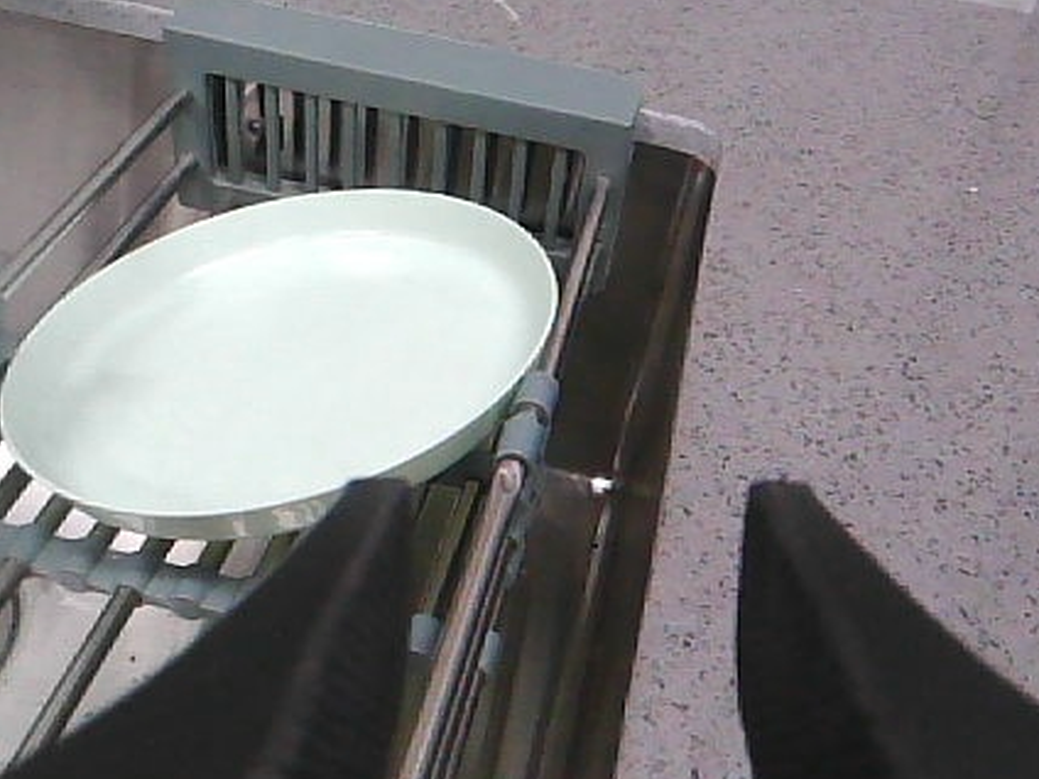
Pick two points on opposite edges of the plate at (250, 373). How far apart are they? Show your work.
Physical span ≈ 17.7 cm
Opposite edges: (18, 461), (546, 263)
Span in pixels = √((546 - 18)² + (461 - 263)²) = 564 px
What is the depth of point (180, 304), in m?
0.45
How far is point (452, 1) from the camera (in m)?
0.55
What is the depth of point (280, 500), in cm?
33.2
